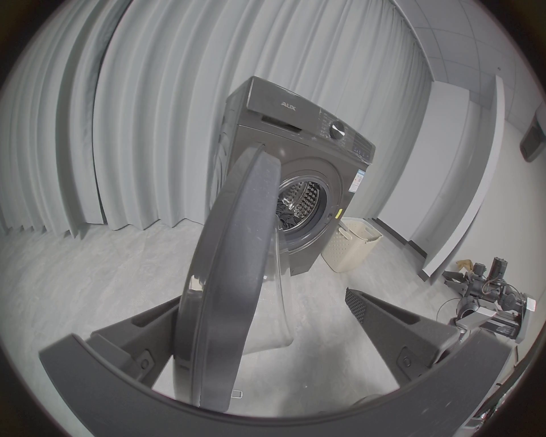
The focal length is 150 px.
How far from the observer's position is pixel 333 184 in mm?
567

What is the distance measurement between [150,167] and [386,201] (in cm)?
303.7

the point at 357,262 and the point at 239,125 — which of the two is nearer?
the point at 239,125

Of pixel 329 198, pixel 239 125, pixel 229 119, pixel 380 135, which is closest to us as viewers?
pixel 239 125

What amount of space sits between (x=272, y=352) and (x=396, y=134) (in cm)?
235.0

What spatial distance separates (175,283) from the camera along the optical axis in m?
0.616

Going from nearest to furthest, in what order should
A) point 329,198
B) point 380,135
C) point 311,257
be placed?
point 329,198 → point 311,257 → point 380,135

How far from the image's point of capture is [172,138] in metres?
0.620

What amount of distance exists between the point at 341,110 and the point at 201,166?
112.3cm

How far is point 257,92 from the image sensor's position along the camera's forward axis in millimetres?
274

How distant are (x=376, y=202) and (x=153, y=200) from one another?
2.672 meters

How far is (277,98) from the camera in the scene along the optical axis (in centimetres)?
29.9

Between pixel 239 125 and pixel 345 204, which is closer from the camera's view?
pixel 239 125

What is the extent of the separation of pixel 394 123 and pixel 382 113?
0.322m

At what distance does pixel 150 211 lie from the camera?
2.628 feet

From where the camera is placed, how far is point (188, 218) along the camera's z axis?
1.004 m

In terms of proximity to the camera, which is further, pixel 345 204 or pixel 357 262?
pixel 357 262

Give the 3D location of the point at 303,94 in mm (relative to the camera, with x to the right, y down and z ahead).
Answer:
(204, -821, 794)

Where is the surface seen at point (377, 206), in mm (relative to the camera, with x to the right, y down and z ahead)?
(1720, -198, 2099)

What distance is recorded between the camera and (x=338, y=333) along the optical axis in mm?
614

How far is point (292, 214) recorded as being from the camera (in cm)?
72.6

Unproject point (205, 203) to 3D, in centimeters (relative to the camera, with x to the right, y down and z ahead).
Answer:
(-44.8, -9.8, 93.5)

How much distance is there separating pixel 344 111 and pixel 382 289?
148.3cm
